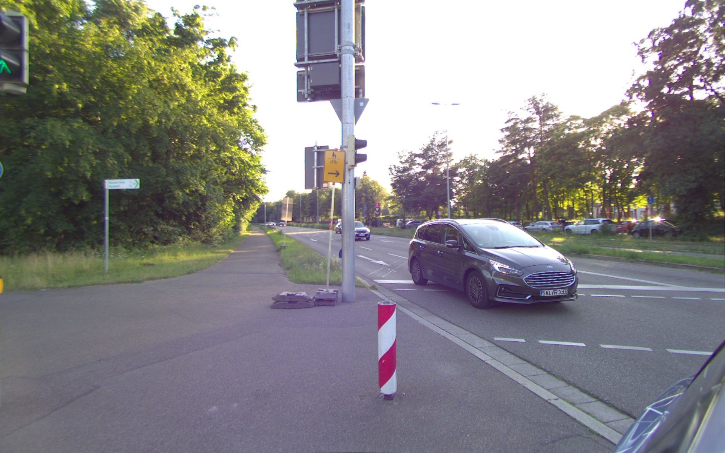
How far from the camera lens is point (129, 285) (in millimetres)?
8813

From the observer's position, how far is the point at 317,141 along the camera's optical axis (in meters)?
7.99

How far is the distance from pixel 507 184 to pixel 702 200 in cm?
3363

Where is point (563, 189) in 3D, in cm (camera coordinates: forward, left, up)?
(5799, -3187, 487)

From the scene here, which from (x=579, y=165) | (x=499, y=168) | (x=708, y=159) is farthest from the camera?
(x=499, y=168)

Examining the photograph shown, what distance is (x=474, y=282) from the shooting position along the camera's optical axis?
705 cm

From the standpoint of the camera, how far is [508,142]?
6599 cm

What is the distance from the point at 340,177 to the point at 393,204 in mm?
66166

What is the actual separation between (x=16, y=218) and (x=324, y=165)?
41.8ft

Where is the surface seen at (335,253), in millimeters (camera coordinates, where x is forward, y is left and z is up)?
(19650, 1159, -1594)

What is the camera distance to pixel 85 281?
9.04 metres

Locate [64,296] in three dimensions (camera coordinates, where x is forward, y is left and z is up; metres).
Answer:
(7.52, 5.89, -1.44)

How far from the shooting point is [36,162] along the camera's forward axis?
12492mm

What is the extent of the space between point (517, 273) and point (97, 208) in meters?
15.2

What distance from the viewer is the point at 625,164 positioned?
45778 millimetres

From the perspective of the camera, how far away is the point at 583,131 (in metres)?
57.2

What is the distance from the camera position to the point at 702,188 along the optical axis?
27.5m

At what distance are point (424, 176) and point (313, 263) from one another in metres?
51.0

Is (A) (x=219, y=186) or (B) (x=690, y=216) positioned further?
(B) (x=690, y=216)

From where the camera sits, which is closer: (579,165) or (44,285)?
(44,285)

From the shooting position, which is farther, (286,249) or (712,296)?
(286,249)

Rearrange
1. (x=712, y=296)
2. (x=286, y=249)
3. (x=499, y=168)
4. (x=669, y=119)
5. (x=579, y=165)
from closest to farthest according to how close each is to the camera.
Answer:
(x=712, y=296)
(x=286, y=249)
(x=669, y=119)
(x=579, y=165)
(x=499, y=168)

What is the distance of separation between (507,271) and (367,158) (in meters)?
3.24
